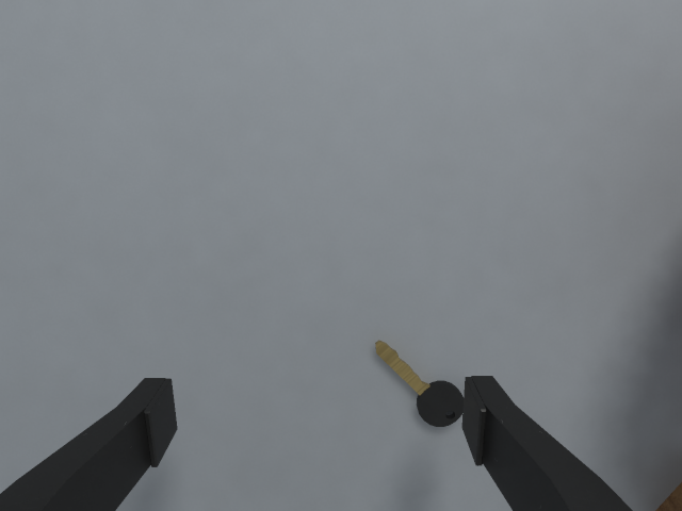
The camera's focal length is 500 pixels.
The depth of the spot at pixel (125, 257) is 20cm.
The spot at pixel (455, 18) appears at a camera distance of 18cm.
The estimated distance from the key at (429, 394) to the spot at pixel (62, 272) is 16cm.
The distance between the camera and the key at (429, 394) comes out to 21cm.
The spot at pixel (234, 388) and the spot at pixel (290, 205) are 8cm apart.
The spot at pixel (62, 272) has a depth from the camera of 20cm.
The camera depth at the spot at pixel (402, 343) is 20cm.
